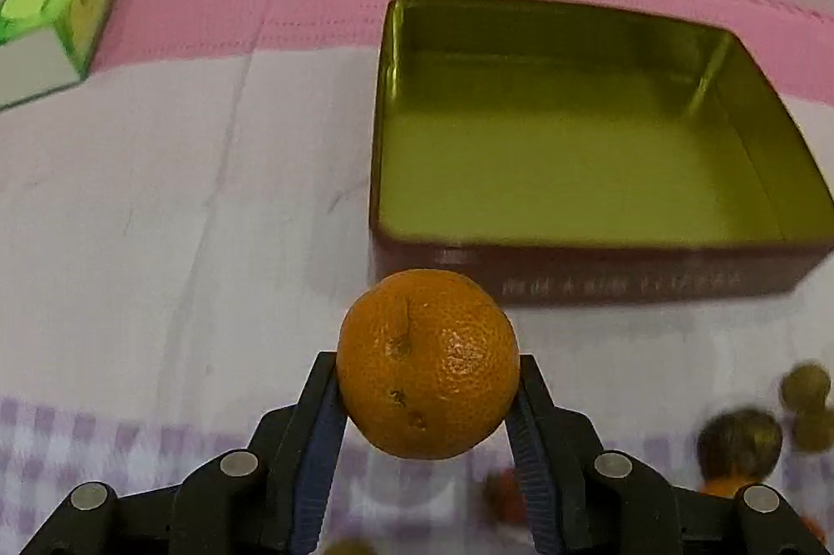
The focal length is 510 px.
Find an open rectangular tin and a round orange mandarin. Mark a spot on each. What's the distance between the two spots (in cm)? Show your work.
Open rectangular tin: at (596, 266), depth ≈ 19.6 cm
Round orange mandarin: at (427, 362), depth ≈ 9.7 cm
Gap in the image plane ≈ 6.9 cm
Depth gap = 19.6 - 9.7 = 9.9 cm
Straight-line distance = √(gap in the image plane² + depth gap²) = √(6.9² + 9.9²) = 12.1 cm
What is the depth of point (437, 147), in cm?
27.9
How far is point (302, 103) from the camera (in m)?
0.296
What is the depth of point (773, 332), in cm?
21.9
